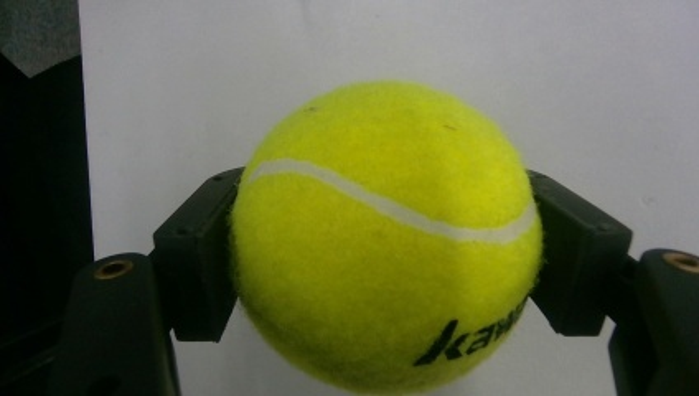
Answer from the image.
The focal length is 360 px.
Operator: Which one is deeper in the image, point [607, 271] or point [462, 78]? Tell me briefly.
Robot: For point [462, 78] versus point [607, 271], the deeper object is point [462, 78].
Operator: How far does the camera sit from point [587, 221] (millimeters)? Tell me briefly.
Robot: The depth of point [587, 221] is 75mm.
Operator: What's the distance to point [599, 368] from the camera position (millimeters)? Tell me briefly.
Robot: The camera sees point [599, 368] at a depth of 141mm.
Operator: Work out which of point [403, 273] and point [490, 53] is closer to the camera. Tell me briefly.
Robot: Of point [403, 273] and point [490, 53], the lower depth value goes to point [403, 273].
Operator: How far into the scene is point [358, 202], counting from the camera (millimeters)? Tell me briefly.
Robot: Point [358, 202] has a depth from the camera of 65mm.
